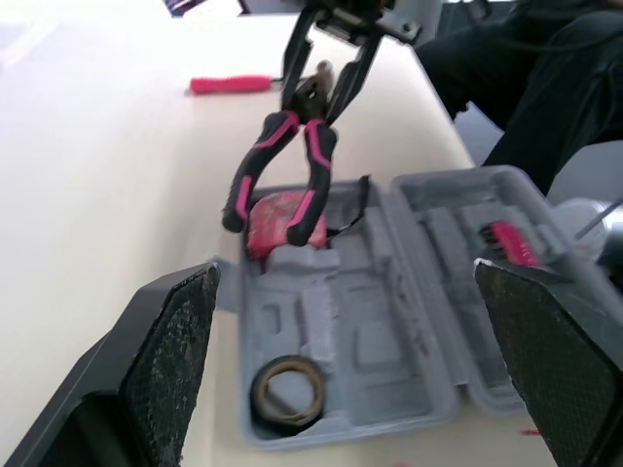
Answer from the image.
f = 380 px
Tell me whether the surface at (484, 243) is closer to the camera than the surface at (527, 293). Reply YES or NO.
NO.

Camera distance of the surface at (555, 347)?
7.0cm.

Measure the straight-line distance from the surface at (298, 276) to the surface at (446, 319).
10.1cm.

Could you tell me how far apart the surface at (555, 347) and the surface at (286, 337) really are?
18.5cm.

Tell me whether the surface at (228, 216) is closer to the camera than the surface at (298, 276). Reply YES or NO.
YES.

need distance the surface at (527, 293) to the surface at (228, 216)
15.5cm.

